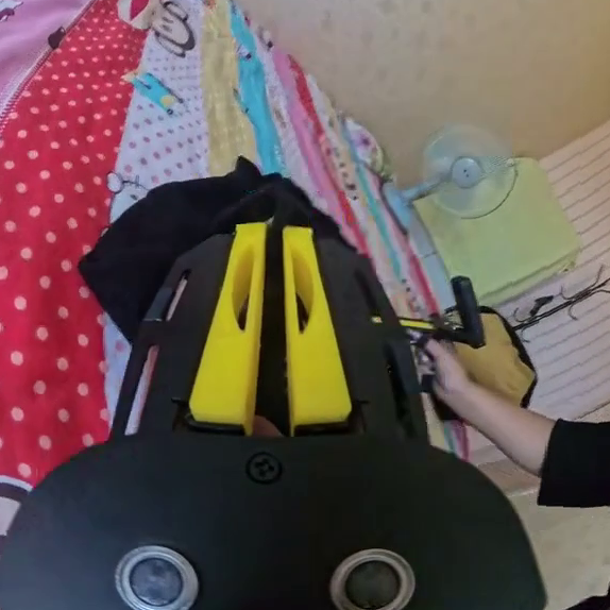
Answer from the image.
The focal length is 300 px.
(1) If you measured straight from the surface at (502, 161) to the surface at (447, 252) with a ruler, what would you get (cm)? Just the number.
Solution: 117.0
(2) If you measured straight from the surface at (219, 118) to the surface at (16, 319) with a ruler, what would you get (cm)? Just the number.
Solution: 39.8
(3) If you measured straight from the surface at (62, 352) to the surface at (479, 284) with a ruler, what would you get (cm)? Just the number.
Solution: 247.3
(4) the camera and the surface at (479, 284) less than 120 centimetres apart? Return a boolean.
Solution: False
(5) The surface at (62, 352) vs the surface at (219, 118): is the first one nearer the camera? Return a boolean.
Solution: True
